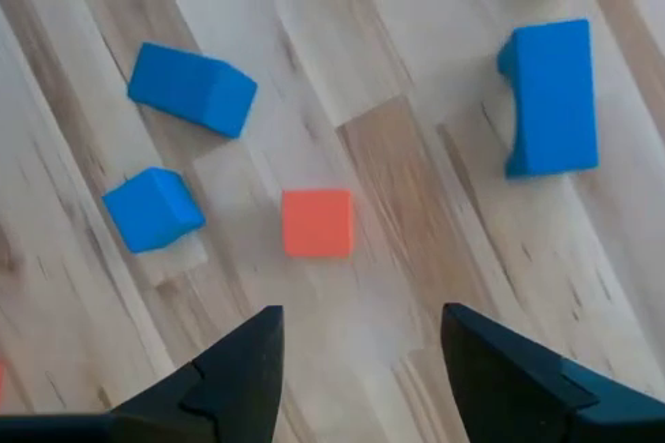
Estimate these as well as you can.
If you read the photo like a line of Hebrew text, does the small blue cube near (151, 206) come after or before the middle?
after
Turn this photo 90° to the right: does the small blue cube near (151, 206) end up below or above the orange cube near (315, 209)?
above
